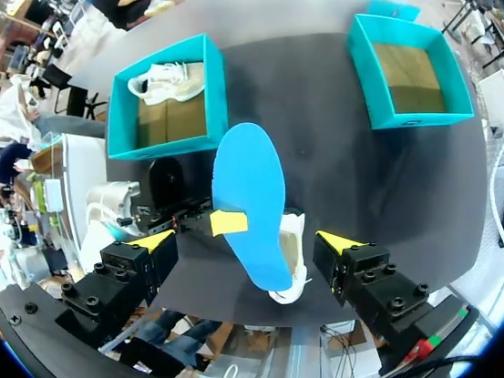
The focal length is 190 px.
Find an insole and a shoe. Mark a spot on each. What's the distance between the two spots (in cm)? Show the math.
Insole: at (253, 201), depth ~ 21.0 cm
Shoe: at (292, 259), depth ~ 40.2 cm
Offset in the image plane ~ 20.6 cm
Depth offset = 40.2 - 21.0 = 19.2 cm
Total distance = sqrt(offset in the image plane**2 + depth offset**2) = sqrt(20.6**2 + 19.2**2) = 28.2 cm
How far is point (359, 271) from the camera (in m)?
0.061
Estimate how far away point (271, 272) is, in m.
0.226
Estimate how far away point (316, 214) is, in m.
0.482
